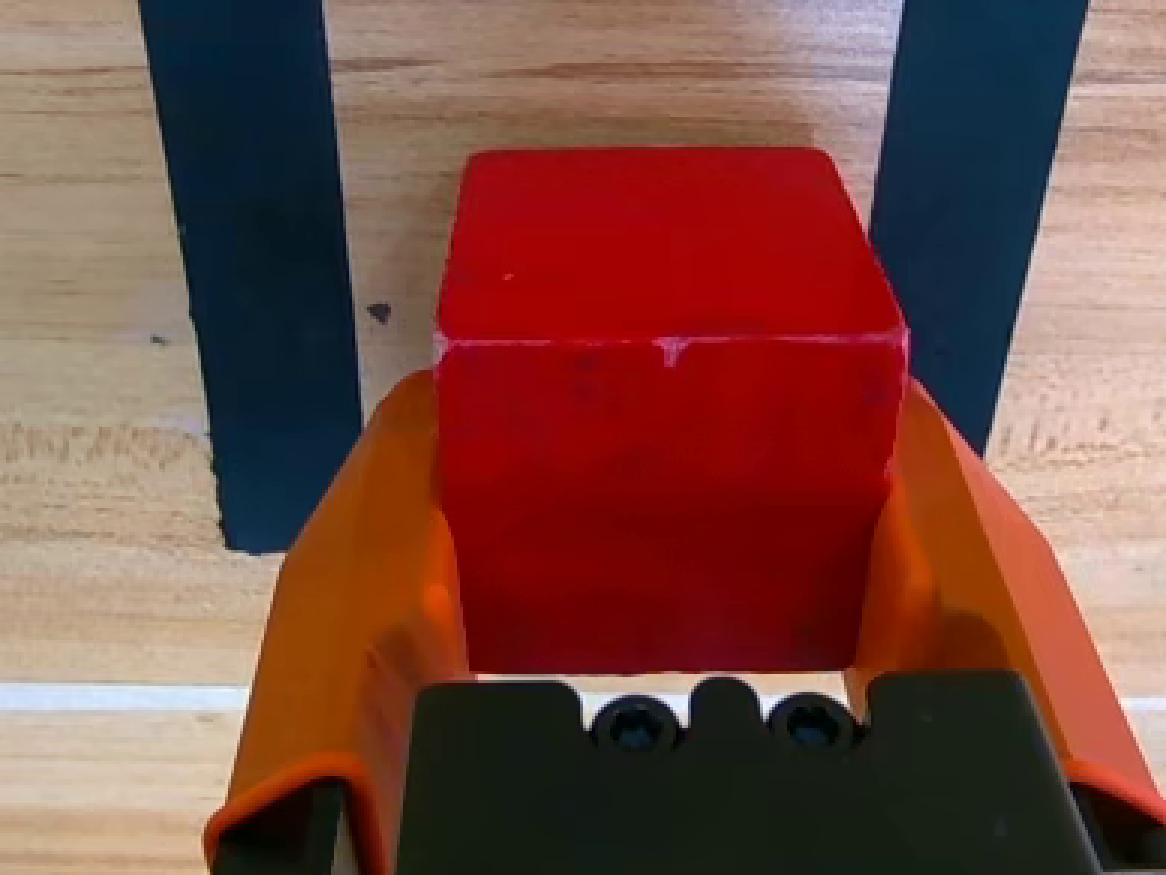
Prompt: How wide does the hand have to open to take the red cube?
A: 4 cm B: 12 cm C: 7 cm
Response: A

